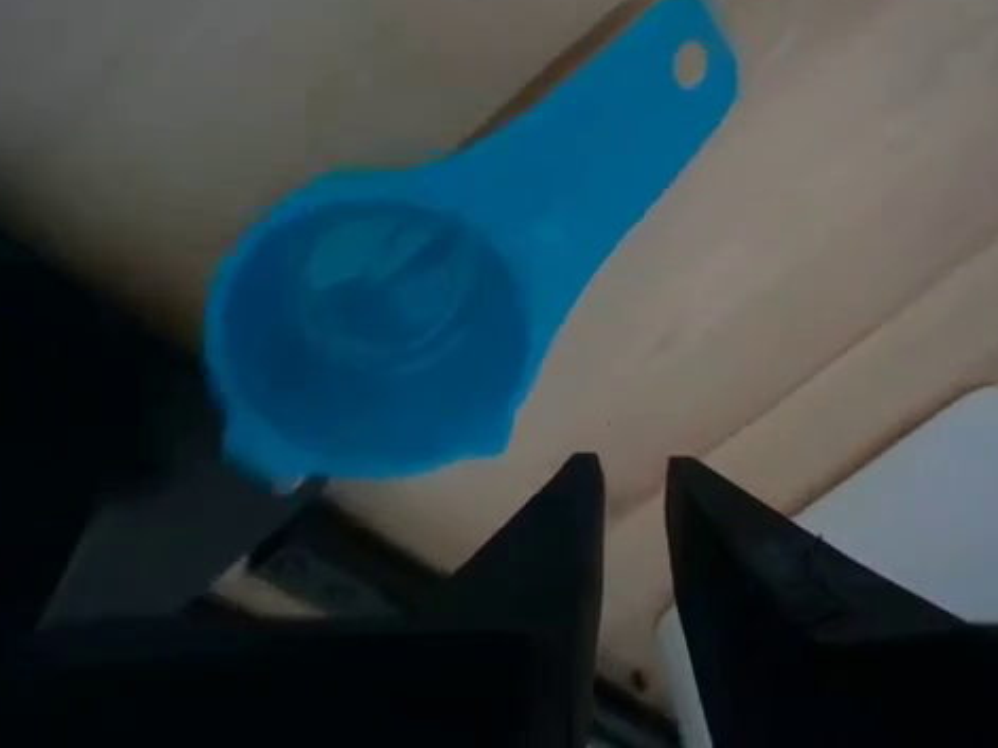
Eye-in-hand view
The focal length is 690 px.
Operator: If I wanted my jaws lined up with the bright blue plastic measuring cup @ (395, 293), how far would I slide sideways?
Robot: left 59 millimetres
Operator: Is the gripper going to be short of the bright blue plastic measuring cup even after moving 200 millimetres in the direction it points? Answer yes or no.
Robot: no
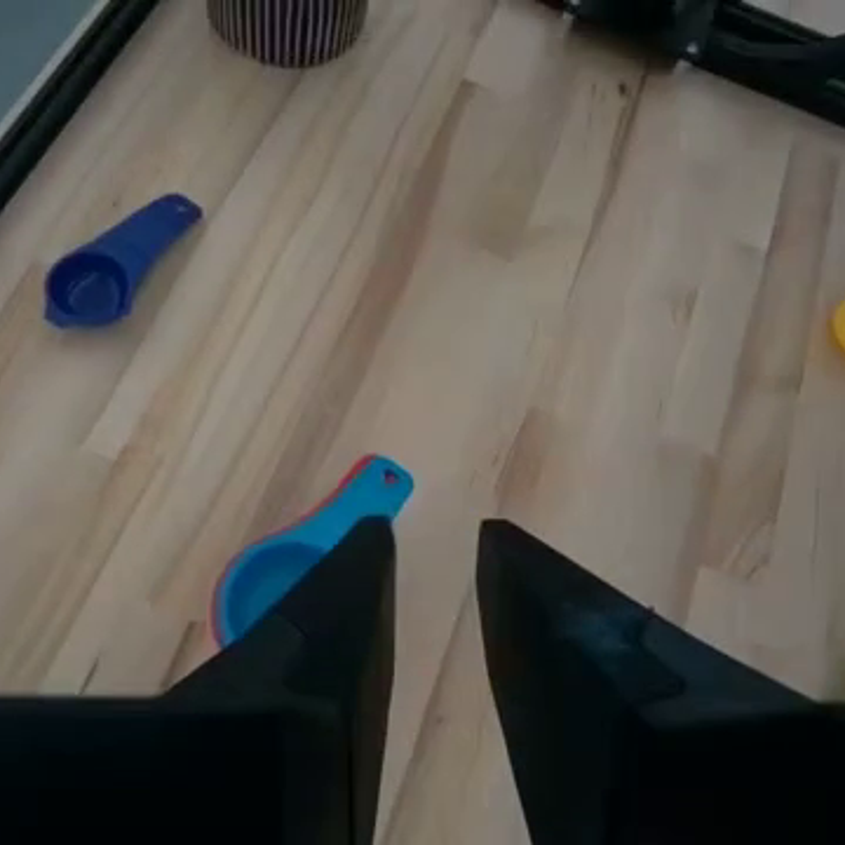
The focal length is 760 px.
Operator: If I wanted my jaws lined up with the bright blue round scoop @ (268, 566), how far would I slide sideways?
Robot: left 71 millimetres
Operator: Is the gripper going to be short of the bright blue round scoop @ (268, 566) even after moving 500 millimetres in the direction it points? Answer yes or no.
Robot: no
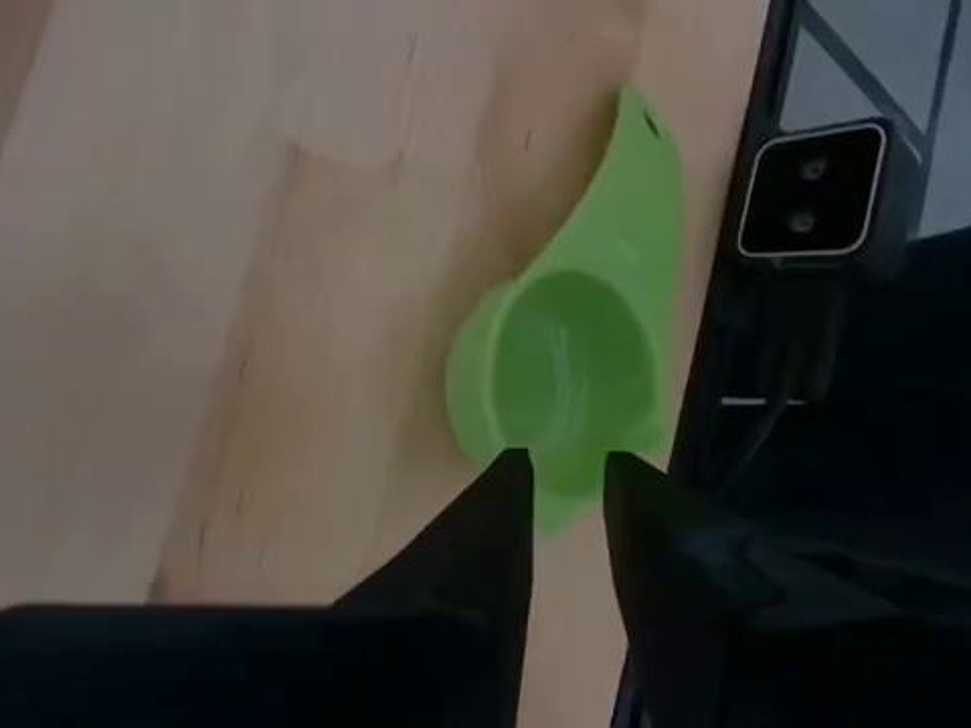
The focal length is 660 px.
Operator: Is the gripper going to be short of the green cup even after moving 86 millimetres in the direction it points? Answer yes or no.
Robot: no
